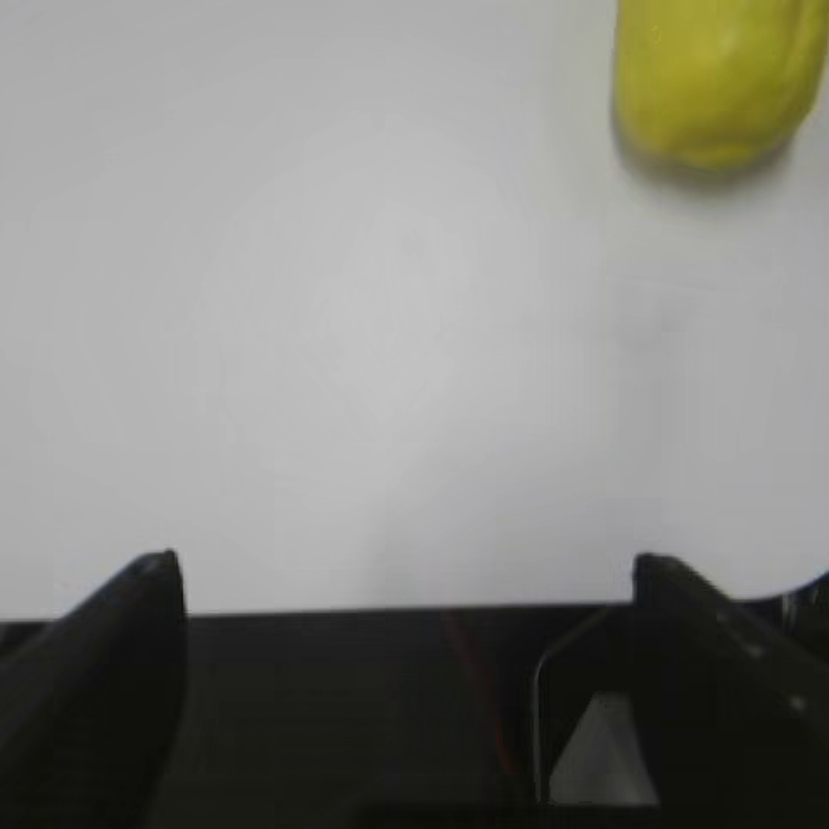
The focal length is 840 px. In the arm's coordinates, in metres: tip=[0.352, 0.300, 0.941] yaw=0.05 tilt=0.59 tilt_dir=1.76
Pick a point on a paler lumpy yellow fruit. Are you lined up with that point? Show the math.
Paler lumpy yellow fruit: at (717, 76)
Where the gripper would land: (441, 600)
Error right in the image ≈ 0.075 m
Error up in the image ≈ 0.138 m
Image right, in the arm's axes = (cos(yaw), sin(yaw)) = (cos(0.05), sin(0.05)) = (0.999, 0.050)
Image up, in the arm's axes = (-sin(yaw), cos(yaw)) = (-0.050, 0.999)
Move = error right × image right + error up × image up = 0.075 × (0.999, 0.050) + 0.138 × (-0.050, 0.999) = (0.068, 0.142) m
New position = tip + move = (0.352, 0.300) + (0.068, 0.142) = (0.420, 0.442) m
Distance to move = √(0.068² + 0.142²) = 0.157 m
Lined up (within 0.02 m)? 0.157 ≥ 0.02, so no
